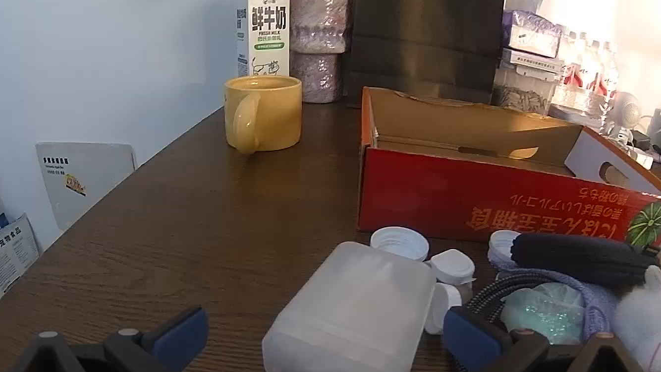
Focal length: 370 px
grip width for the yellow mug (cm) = 9.2
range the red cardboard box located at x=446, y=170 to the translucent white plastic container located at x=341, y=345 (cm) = 15.8
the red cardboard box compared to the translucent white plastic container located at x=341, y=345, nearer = translucent white plastic container
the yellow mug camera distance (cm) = 39.6
